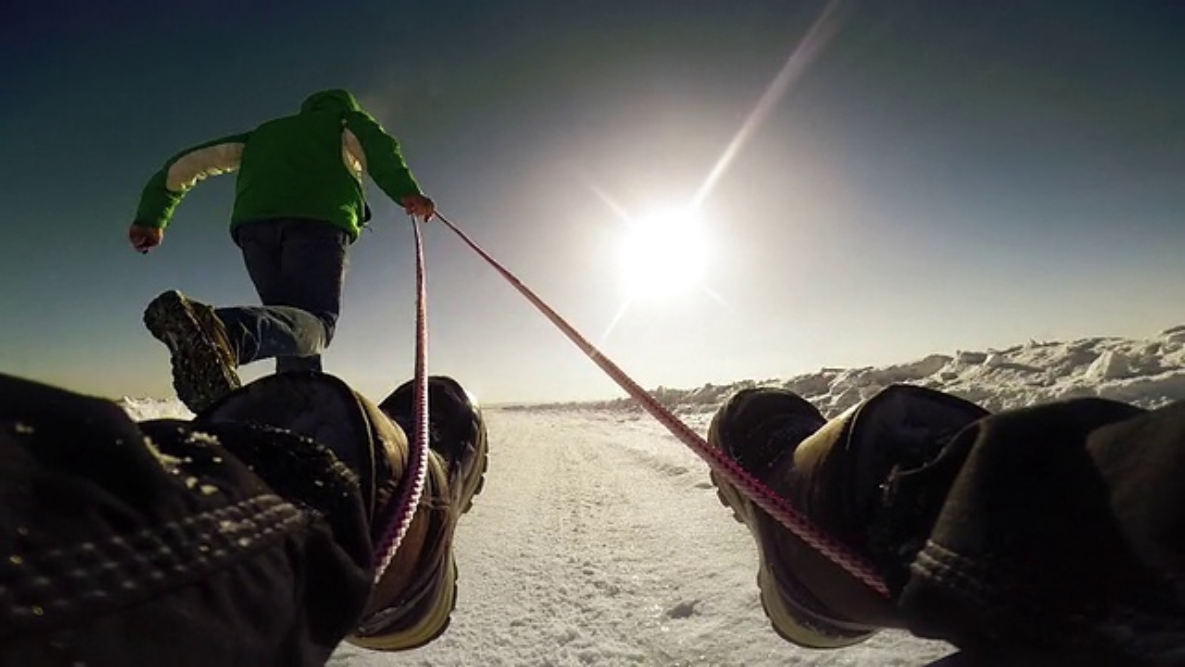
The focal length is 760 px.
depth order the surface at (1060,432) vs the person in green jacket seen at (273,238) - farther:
The person in green jacket seen at (273,238).
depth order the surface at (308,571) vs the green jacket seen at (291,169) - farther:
The green jacket seen at (291,169).
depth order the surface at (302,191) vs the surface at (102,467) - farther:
The surface at (302,191).
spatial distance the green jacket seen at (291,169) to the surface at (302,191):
0.3 feet.
